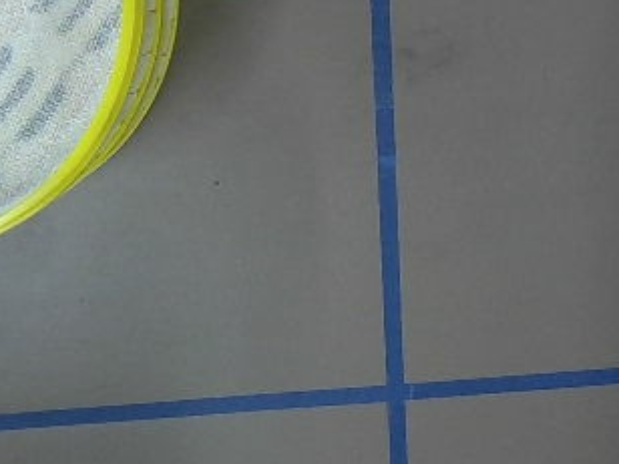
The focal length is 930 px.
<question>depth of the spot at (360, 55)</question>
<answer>476 millimeters.</answer>
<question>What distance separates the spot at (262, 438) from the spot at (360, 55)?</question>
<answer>224 millimeters.</answer>
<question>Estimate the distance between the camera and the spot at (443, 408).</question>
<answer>534 millimeters.</answer>
